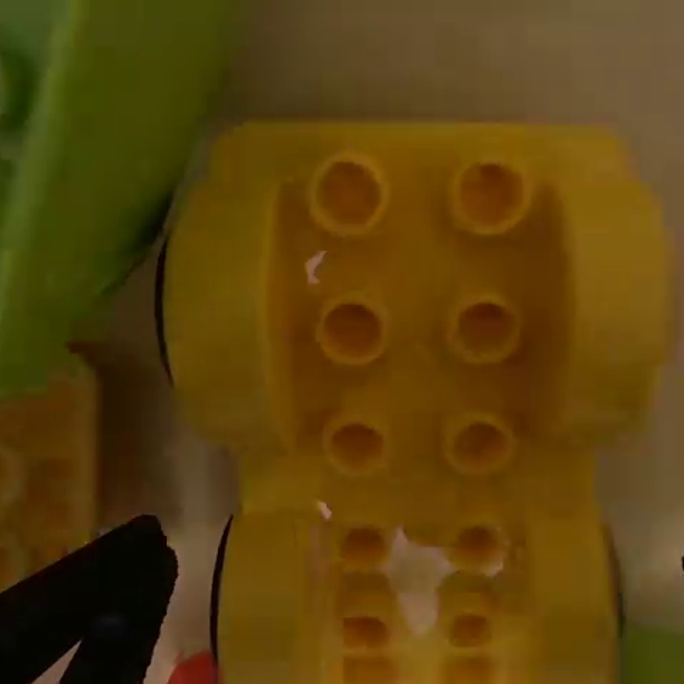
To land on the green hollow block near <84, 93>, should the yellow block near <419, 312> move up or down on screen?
up
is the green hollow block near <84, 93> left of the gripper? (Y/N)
Y
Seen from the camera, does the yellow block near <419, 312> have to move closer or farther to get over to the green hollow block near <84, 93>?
closer
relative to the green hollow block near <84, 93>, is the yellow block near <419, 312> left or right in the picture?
right
